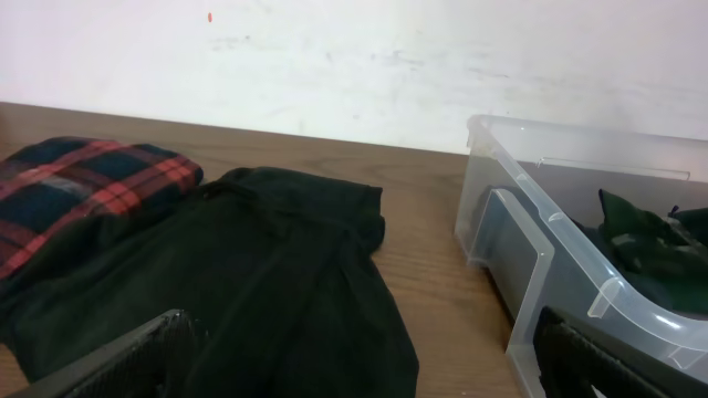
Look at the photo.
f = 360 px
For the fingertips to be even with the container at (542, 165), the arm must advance 0.286 m.
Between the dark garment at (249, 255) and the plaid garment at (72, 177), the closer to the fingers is the dark garment.
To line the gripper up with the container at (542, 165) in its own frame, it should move 0.198 m to the right and 0.062 m down.
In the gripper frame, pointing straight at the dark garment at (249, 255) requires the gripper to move down.
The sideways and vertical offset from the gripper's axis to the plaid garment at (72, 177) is 0.248 m to the left and 0.047 m down.
